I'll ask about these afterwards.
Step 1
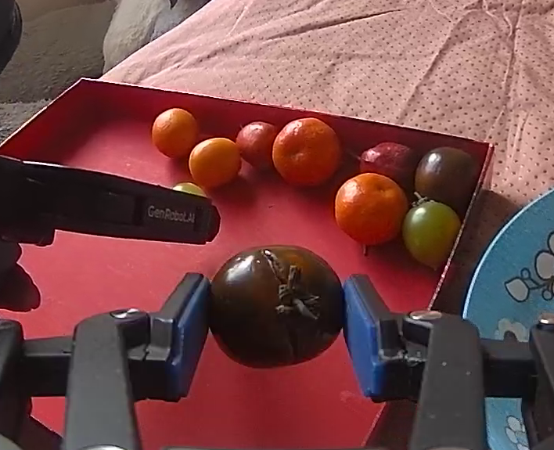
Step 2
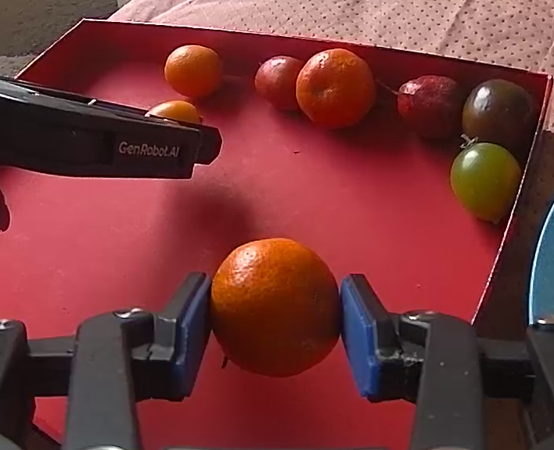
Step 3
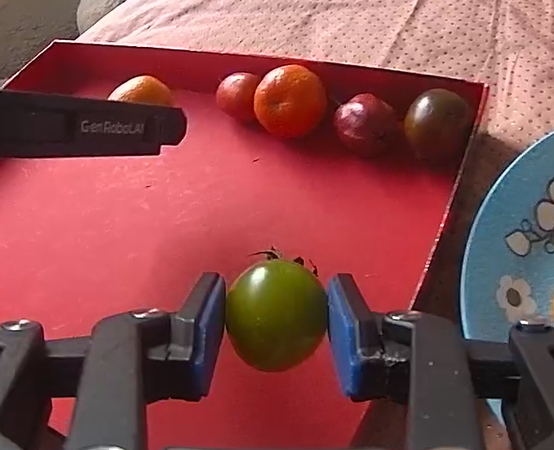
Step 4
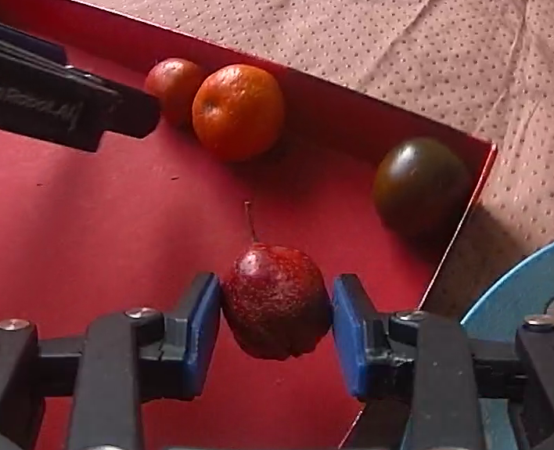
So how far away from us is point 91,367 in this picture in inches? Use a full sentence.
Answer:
In this image, the depth of point 91,367 is roughly 3.1 inches.
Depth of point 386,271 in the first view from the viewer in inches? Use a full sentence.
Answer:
Point 386,271 in the first view is at a depth of 11.8 inches.
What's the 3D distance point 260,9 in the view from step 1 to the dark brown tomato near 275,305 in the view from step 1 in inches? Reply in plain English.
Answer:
Straight-line distance, point 260,9 in the view from step 1 to the dark brown tomato near 275,305 in the view from step 1: 17.9 inches.
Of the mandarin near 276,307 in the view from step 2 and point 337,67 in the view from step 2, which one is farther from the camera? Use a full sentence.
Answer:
Of point 337,67 in the view from step 2 and the mandarin near 276,307 in the view from step 2, the more remote from the camera is point 337,67 in the view from step 2.
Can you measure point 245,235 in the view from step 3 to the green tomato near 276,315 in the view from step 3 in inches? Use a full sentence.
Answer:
Between point 245,235 in the view from step 3 and the green tomato near 276,315 in the view from step 3, the distance is 6.8 inches.
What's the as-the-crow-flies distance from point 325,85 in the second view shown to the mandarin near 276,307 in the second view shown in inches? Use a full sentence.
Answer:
The estimated distance from the mandarin near 276,307 in the second view shown to point 325,85 in the second view shown is 7.2 inches.
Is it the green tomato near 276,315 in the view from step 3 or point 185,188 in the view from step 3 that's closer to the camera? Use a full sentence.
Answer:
Between the green tomato near 276,315 in the view from step 3 and point 185,188 in the view from step 3, the lens is nearest to the green tomato near 276,315 in the view from step 3.
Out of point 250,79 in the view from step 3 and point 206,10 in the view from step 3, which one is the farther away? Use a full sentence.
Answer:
Of the two, point 250,79 in the view from step 3 and point 206,10 in the view from step 3, the farther is point 206,10 in the view from step 3.
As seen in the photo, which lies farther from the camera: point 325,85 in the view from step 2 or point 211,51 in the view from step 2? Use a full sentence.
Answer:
Comparing how far point 325,85 in the view from step 2 and point 211,51 in the view from step 2 are from the camera, the farther is point 211,51 in the view from step 2.
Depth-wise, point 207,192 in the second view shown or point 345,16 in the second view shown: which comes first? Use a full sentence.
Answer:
Of point 207,192 in the second view shown and point 345,16 in the second view shown, nearest the camera position is point 207,192 in the second view shown.
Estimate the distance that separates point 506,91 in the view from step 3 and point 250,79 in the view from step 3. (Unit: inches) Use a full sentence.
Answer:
The actual distance between point 506,91 in the view from step 3 and point 250,79 in the view from step 3 is close to 6.0 inches.
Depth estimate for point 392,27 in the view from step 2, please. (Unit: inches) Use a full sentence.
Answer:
Relative to the camera, point 392,27 in the view from step 2 sits at a depth of 13.8 inches.
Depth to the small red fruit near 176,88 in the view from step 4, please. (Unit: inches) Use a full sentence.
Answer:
The small red fruit near 176,88 in the view from step 4 appears at a camera distance of 10.1 inches.
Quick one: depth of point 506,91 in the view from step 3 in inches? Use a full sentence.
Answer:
Point 506,91 in the view from step 3 is at a depth of 12.5 inches.
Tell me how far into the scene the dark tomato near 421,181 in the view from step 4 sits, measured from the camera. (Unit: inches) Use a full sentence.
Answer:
The picture puts the dark tomato near 421,181 in the view from step 4 at a depth of 8.1 inches.
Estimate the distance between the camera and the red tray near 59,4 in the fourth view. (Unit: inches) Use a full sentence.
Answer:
In camera coordinates, the red tray near 59,4 in the fourth view has a depth of 12.1 inches.
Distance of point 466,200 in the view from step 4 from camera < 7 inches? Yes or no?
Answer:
No
